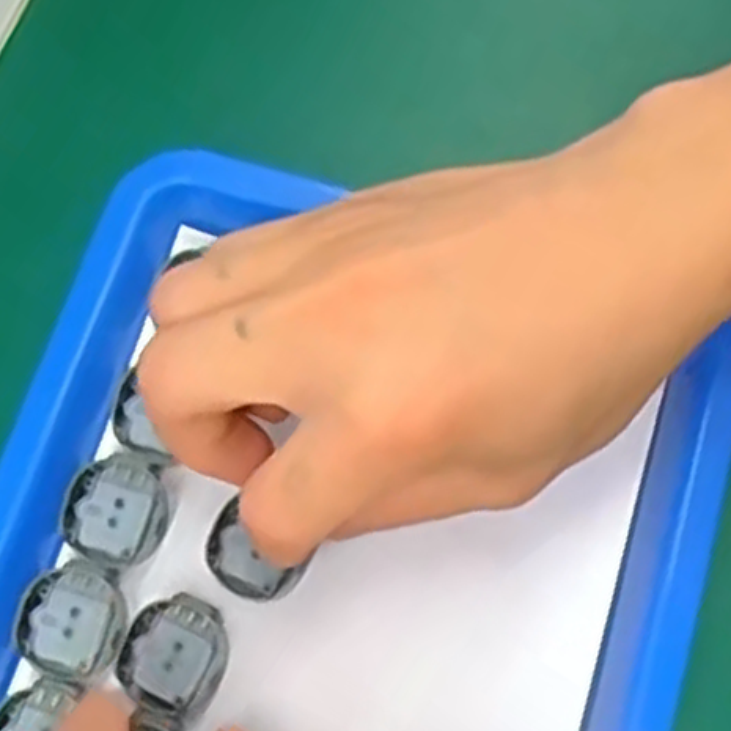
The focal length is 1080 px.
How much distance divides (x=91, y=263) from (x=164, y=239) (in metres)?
0.021

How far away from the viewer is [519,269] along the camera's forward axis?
0.218 metres

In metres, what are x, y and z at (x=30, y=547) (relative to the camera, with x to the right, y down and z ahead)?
(-0.089, 0.048, 0.286)

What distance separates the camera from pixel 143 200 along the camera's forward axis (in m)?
0.291

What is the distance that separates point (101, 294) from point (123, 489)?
0.053m

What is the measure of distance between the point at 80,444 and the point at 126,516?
2.5cm

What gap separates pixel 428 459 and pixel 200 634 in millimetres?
95

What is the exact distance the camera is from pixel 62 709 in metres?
0.272

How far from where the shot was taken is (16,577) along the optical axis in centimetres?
28.4

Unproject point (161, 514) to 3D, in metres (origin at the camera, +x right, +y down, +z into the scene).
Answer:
(-0.054, 0.040, 0.287)

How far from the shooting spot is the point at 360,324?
21.3 cm

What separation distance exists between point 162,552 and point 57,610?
30mm

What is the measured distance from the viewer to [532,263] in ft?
0.720

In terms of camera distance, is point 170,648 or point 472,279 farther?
point 170,648

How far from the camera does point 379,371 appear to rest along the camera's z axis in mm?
208

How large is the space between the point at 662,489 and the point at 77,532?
153 mm

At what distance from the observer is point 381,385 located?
208 mm

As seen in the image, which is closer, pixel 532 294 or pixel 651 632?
pixel 532 294

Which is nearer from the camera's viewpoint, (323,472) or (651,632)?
(323,472)

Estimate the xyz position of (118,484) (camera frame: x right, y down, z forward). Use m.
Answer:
(-0.066, 0.032, 0.287)

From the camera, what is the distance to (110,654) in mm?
273
